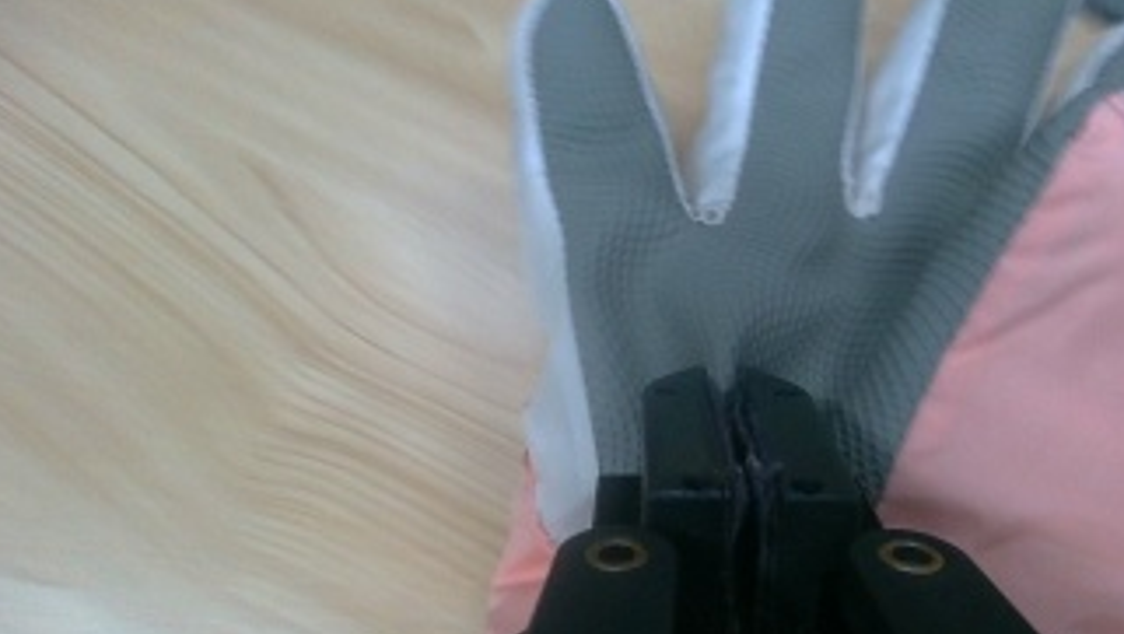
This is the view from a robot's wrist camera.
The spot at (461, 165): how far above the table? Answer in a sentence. Its height is 0.0 cm.
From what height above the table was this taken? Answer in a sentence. The camera is at 14.9 cm.
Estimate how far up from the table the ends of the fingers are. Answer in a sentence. I'd estimate 4.1 cm.
